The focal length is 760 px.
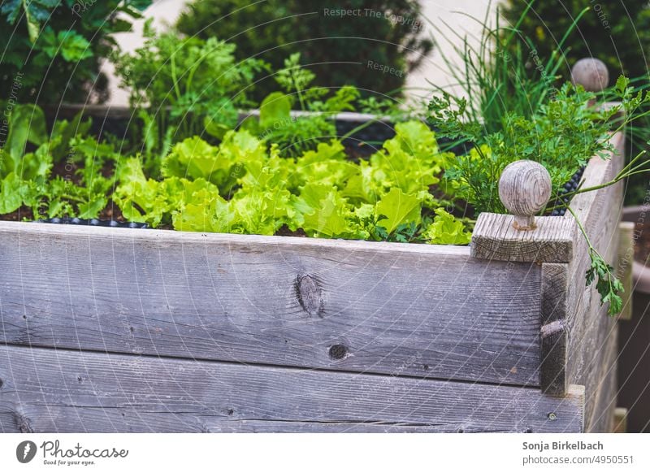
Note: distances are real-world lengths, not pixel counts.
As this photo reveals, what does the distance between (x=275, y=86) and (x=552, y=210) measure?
2200 mm

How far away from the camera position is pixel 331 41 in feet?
11.7

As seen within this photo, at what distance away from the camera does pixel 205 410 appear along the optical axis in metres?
1.57

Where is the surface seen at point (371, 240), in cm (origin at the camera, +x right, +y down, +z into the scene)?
(10, 1, 165)

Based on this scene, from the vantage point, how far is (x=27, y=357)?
5.39ft

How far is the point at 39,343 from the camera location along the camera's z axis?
5.35 feet

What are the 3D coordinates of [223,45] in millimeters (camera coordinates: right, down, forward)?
(-364, -685, 2732)

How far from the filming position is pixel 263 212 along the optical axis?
1698mm

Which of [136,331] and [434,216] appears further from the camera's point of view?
[434,216]

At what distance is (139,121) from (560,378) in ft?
5.98

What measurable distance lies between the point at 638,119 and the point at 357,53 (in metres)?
1.25

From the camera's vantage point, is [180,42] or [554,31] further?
[554,31]

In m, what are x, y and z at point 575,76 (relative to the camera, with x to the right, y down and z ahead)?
(0.76, -0.49, 2.32)

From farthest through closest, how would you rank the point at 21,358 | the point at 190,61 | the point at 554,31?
the point at 554,31
the point at 190,61
the point at 21,358

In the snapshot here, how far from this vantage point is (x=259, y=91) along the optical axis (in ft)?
11.9

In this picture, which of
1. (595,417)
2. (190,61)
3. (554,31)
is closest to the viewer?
(595,417)

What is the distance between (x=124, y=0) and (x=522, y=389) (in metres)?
1.82

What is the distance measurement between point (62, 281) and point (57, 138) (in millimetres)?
950

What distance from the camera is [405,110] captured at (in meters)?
2.43

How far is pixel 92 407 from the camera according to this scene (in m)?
1.64

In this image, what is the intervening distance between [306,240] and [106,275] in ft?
1.41

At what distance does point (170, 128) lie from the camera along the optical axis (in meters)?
2.36

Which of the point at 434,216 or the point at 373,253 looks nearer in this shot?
the point at 373,253
